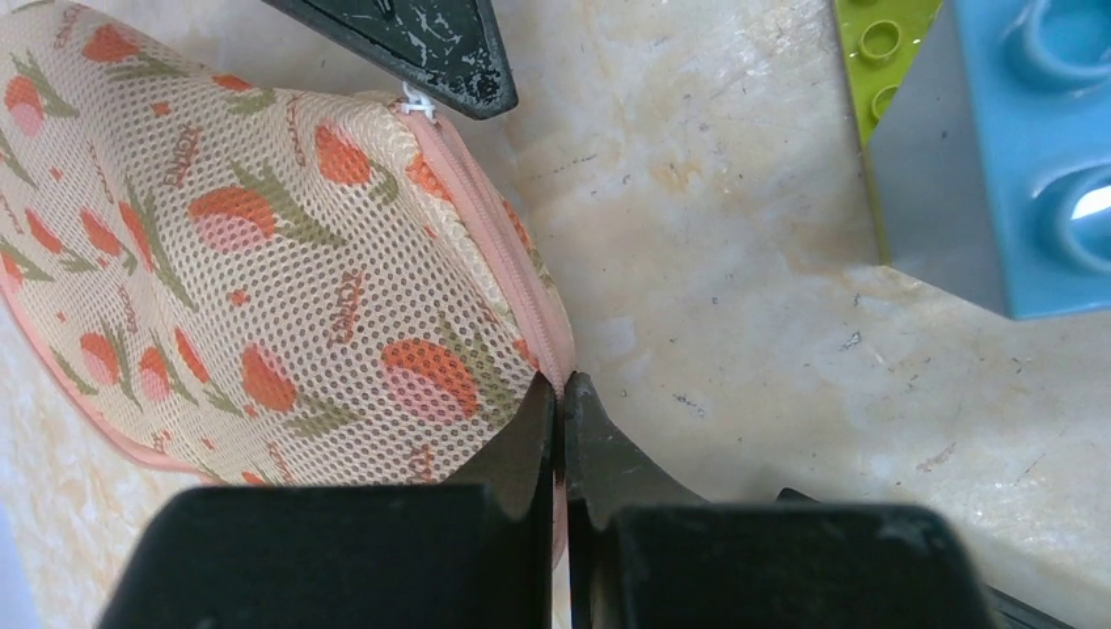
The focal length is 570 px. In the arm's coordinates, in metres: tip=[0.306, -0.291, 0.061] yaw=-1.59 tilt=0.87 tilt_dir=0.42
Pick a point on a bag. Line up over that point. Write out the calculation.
Bag: pixel (283, 300)
Going straight down, the gripper lands at: (625, 359)
Error right in the picture ≈ -0.083 m
Error up in the picture ≈ 0.021 m
Picture right, in the arm's axes = (cos(yaw), sin(yaw)) = (cos(-1.59), sin(-1.59)) = (-0.019, -1.000)
Picture up, in the arm's axes = (-sin(yaw), cos(yaw)) = (1.000, -0.019)
Move = error right · picture right + error up · picture up = -0.083 · (-0.019, -1.000) + 0.021 · (1.000, -0.019) = (0.023, 0.083) m
Target = tip + move = (0.306, -0.291) + (0.023, 0.083) = (0.329, -0.208) m
Distance to move = √(0.023² + 0.083²) = 0.086 m
Lined up before moving (within 0.02 m)? 0.086 ≥ 0.02, so no
